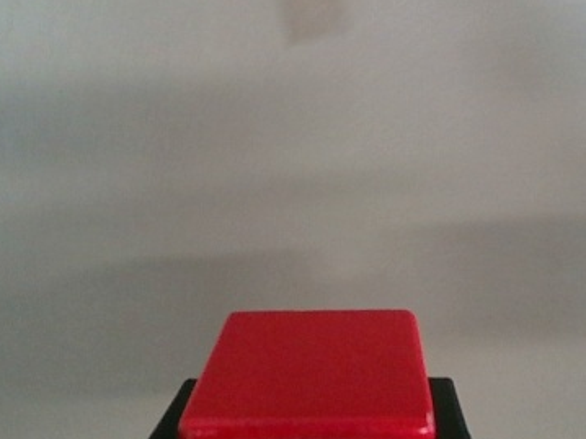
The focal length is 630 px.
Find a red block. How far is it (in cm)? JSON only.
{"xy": [309, 416], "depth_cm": 11.9}
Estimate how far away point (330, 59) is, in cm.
23.2
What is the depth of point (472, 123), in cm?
24.1
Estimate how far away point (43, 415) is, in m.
0.256
